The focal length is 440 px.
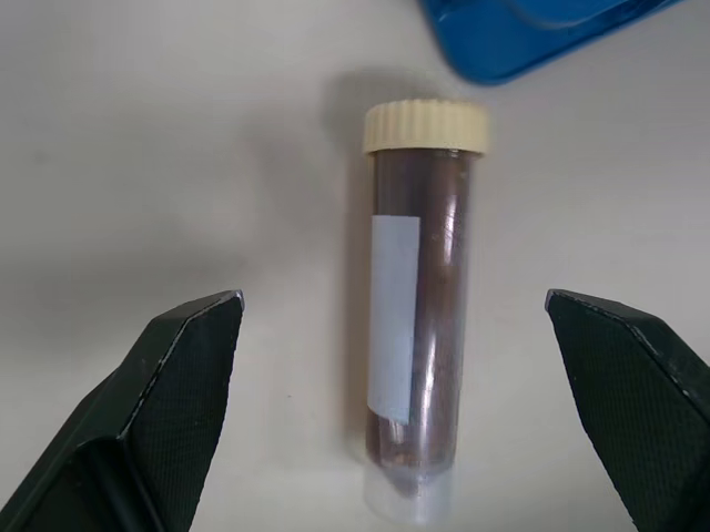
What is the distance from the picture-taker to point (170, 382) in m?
0.07

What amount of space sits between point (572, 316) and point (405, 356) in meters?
0.05

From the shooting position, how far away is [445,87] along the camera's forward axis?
141mm

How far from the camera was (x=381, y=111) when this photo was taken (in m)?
0.12

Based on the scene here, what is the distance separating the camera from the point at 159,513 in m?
0.06

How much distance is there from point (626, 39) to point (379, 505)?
0.581 ft

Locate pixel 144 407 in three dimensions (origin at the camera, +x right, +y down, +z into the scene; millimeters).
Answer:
(-29, 20, 60)

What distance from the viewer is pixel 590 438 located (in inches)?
3.34

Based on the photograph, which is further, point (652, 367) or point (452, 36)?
point (452, 36)

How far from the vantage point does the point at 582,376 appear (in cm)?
8.7

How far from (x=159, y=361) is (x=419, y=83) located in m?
0.12

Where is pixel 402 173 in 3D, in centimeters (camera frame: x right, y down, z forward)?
(1.3, -2.6, 12.3)

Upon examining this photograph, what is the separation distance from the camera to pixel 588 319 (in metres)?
0.08

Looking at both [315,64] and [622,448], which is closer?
[622,448]

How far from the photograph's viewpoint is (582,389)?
0.09 meters

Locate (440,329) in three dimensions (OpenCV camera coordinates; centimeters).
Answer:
(2.5, 1.9, 13.0)

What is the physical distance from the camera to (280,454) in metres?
0.15

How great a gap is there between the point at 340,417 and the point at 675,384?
0.11m

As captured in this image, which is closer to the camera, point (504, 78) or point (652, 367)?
point (652, 367)

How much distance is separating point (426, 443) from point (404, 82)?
114 millimetres

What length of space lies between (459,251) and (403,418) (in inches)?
2.10
